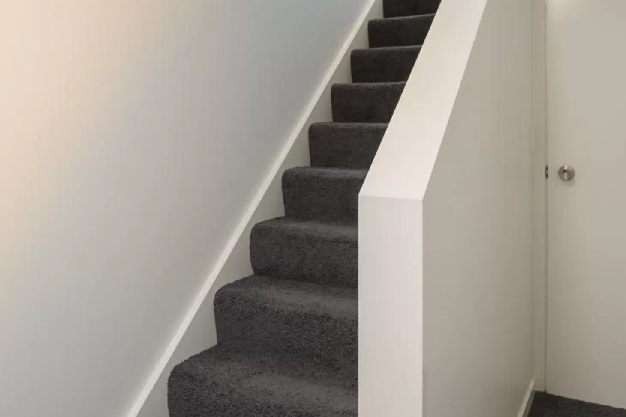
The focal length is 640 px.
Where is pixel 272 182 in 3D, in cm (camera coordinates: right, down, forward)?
(-17, -11, 258)

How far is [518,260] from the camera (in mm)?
2594

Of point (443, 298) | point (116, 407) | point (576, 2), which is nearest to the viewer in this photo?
point (443, 298)

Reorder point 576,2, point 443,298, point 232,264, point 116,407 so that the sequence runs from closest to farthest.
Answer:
point 443,298 → point 116,407 → point 232,264 → point 576,2

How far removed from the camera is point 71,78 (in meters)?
1.60

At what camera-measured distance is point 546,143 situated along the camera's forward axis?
2.91 meters

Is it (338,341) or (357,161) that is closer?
(338,341)

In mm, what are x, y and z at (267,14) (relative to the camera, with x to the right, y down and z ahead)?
(-184, -779, 2503)

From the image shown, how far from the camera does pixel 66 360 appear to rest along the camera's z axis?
5.54ft

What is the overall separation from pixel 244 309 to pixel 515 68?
1333 millimetres

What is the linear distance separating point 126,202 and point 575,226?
195 cm

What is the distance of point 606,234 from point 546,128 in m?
0.49

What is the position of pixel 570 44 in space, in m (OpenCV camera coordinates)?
(1.07, -0.70, 2.81)

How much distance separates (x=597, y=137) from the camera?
9.25 feet

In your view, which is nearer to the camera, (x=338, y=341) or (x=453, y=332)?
(x=453, y=332)

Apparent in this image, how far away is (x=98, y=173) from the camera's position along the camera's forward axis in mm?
1721

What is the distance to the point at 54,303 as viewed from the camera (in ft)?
5.35

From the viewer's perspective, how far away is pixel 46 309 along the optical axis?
1605 mm

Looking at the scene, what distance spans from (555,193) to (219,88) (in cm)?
157

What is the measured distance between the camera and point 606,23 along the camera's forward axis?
275 cm

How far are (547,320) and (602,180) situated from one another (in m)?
0.65

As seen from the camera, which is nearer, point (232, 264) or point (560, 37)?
point (232, 264)

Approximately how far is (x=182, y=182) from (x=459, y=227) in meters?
0.89
